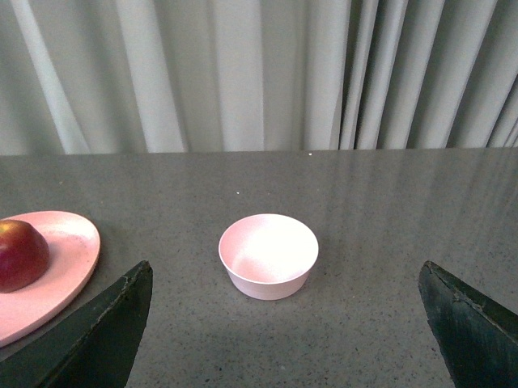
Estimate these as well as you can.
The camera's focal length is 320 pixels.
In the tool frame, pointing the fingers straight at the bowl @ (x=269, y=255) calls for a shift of 0.2 in to the right and 8.7 in down.
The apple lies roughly 15.8 in from the fingertips.
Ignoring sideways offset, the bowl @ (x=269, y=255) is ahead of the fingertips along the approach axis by 10.6 in.
